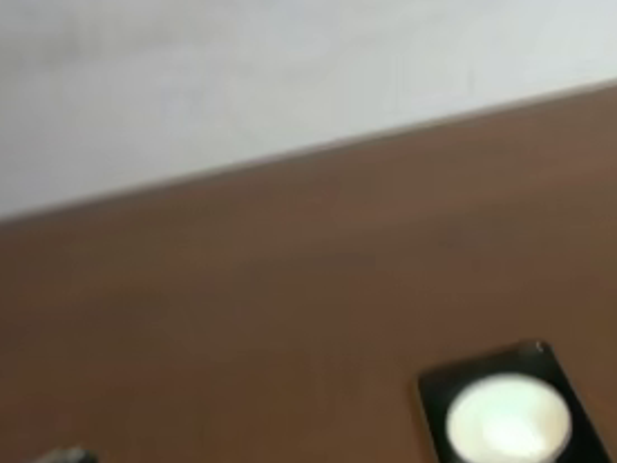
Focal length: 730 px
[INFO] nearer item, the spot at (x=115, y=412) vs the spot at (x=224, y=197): spot at (x=115, y=412)
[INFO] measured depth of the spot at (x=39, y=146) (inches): 25
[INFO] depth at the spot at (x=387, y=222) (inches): 20
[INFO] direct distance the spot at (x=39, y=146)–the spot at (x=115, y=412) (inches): 11
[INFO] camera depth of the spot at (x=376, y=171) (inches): 22
